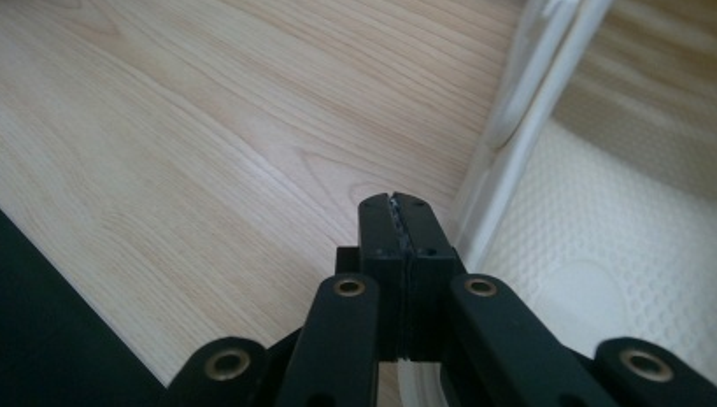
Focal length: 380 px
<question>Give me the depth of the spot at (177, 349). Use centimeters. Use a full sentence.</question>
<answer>Along the camera's viewing axis, the spot at (177, 349) is 13.6 centimeters out.</answer>
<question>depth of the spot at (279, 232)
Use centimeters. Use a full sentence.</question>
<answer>From where the picture was taken, the spot at (279, 232) is about 15.6 centimeters away.</answer>
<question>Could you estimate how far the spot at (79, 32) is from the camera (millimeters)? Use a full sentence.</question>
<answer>The z-distance from the camera to the spot at (79, 32) is 219 millimeters.</answer>
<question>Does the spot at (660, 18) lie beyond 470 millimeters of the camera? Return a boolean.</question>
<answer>False</answer>
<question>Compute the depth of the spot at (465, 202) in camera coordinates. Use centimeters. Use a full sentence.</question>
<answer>The distance between the lens and the spot at (465, 202) is 15.5 centimeters.</answer>
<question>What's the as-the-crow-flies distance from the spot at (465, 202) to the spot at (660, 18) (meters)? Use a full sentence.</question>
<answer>From the spot at (465, 202) to the spot at (660, 18) it is 0.166 meters.</answer>
